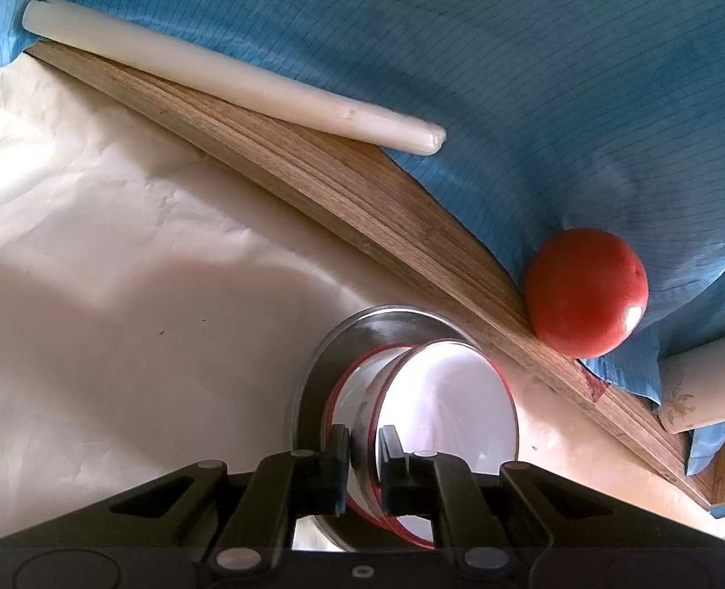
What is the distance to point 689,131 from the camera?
5.66 inches

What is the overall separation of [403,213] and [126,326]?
0.147 meters

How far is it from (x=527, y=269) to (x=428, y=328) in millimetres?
75

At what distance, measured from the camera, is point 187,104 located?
175 mm

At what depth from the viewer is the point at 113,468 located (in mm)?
150

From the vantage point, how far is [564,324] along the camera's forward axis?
19.9cm

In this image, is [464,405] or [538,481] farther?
[464,405]

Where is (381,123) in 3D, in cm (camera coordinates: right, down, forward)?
(0.9, -8.4, 19.8)

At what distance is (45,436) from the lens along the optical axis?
138 mm

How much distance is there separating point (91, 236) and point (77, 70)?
91 millimetres

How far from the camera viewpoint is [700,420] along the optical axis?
244mm

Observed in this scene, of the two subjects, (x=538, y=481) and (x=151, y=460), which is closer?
(x=538, y=481)

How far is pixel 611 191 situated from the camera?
19.7 centimetres

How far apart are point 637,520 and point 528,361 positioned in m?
0.170

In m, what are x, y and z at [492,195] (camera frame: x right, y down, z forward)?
(0.075, -0.058, 0.233)

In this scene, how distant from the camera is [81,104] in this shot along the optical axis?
18.4 centimetres

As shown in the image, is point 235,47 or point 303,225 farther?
point 303,225

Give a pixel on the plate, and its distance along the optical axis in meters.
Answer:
[381, 331], 0.194 meters
